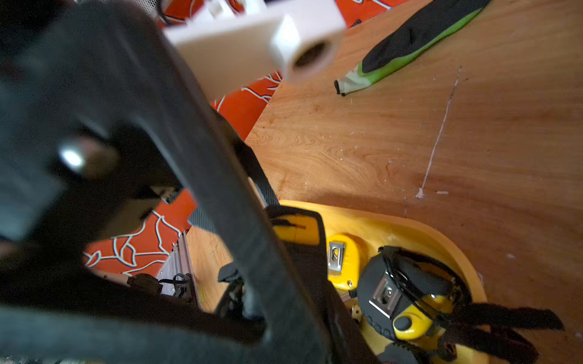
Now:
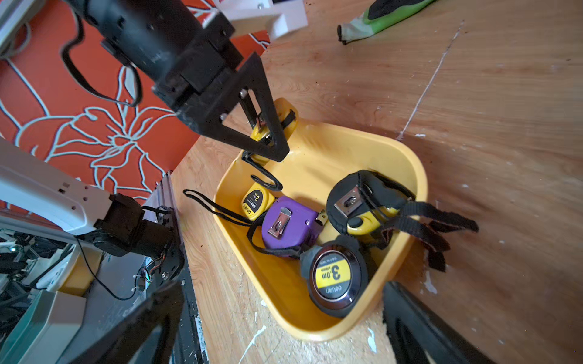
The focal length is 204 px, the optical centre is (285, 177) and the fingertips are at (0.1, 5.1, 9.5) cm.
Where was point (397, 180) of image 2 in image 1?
[425, 253]
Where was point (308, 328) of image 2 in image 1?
out of view
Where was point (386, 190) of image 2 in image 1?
[422, 275]
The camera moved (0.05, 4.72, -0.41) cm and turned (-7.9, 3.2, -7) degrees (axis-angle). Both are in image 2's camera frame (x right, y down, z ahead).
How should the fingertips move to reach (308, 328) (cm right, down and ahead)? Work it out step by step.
In image 1: out of view, so can't triangulate
Depth: about 14.2 cm
Right of the camera: about 1.6 cm
Down from the camera: about 9.8 cm
Offset = (right, down, depth) - fingertips = (1.6, 9.8, 14.2) - (0.1, 5.1, 9.5) = (1.5, 4.7, 4.7) cm
Between the fingers? no
